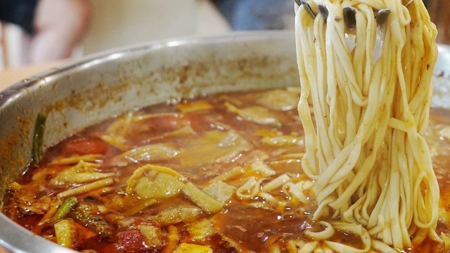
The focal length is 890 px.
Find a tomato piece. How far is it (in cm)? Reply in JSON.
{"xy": [85, 147], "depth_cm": 59.7}
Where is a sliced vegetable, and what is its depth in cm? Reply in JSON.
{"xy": [79, 175], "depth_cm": 55.9}
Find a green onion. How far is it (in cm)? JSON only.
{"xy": [38, 138], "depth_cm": 57.7}
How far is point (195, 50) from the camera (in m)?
0.667
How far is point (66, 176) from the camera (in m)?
0.557
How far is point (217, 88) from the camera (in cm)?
68.3
